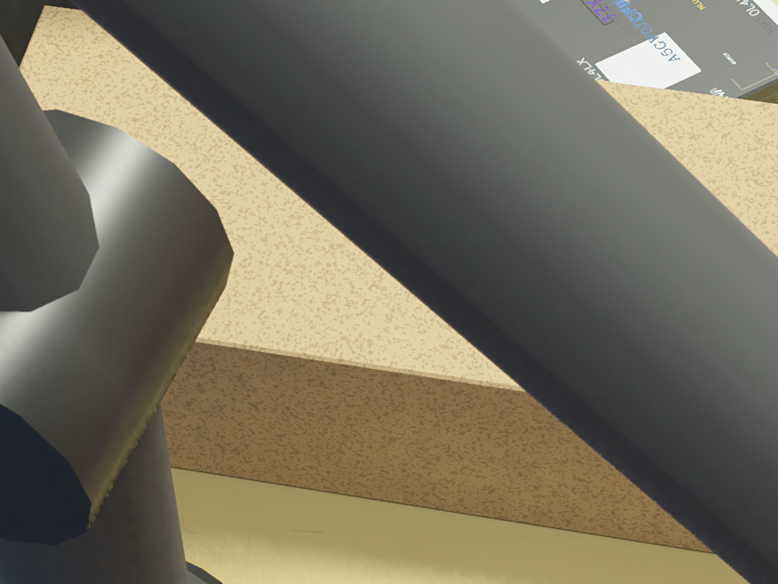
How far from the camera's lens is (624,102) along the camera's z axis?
1.767ft

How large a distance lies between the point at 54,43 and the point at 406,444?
0.499 ft

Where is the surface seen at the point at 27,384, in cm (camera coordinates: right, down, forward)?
(-5.9, 1.5, 32.2)

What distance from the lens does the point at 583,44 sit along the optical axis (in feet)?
1.982

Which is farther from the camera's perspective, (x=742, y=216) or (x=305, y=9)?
(x=742, y=216)

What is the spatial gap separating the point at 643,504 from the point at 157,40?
0.947 ft

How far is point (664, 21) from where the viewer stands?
61.0 centimetres

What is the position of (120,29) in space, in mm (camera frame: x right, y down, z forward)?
(-35, -34, 258)

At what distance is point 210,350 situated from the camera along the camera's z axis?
493 mm

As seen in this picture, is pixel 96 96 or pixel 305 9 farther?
pixel 96 96

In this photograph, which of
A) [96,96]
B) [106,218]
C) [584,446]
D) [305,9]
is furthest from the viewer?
[96,96]

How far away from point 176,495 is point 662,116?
0.551ft

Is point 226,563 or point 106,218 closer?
point 106,218

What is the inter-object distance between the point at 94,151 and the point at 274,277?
15.8cm

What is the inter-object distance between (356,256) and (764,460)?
22.7 centimetres

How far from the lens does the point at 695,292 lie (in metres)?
0.280

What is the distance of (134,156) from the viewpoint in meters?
0.349

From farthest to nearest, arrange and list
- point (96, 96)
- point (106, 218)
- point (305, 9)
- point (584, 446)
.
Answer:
point (96, 96), point (584, 446), point (106, 218), point (305, 9)

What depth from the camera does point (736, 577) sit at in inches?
20.56

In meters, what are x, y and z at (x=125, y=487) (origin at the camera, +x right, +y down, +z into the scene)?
(-0.050, 0.037, 0.373)

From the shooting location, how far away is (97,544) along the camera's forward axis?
38.2cm

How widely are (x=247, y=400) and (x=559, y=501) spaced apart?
8.7 centimetres

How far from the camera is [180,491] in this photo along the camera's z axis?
537 millimetres
